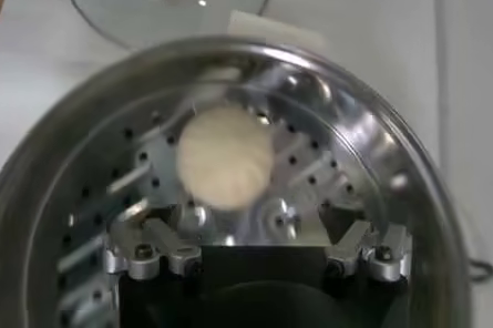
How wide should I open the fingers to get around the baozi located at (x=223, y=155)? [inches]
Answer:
2.9 inches
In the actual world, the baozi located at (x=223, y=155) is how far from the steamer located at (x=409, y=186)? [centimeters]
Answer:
13.1 centimeters
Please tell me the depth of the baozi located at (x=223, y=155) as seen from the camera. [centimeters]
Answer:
25.3 centimeters
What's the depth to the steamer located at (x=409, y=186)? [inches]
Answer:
9.8 inches
